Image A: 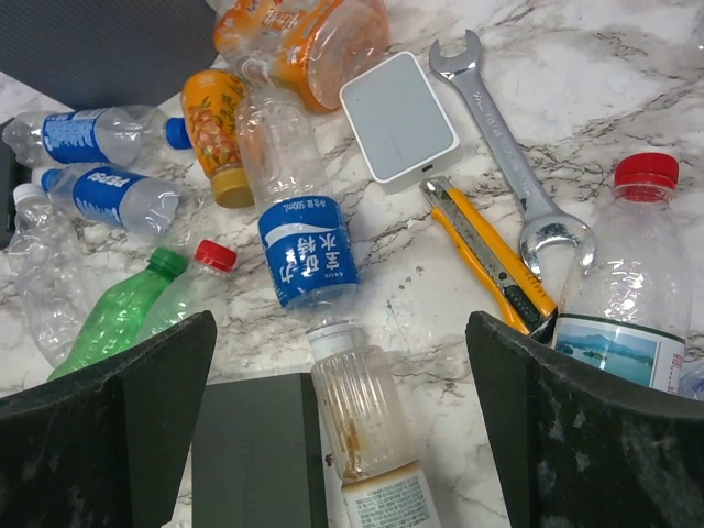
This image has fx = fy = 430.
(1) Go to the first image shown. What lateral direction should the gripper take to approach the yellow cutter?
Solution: Right.
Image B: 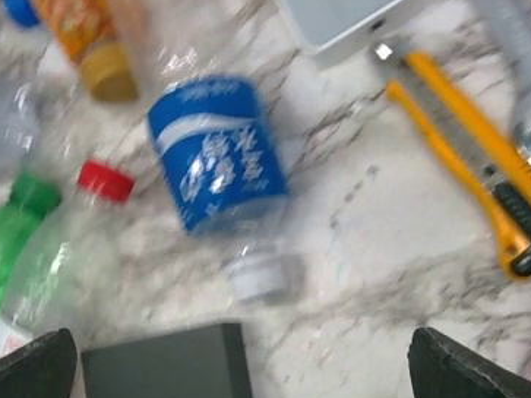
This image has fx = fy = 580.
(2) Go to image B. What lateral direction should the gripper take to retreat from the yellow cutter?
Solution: Left.
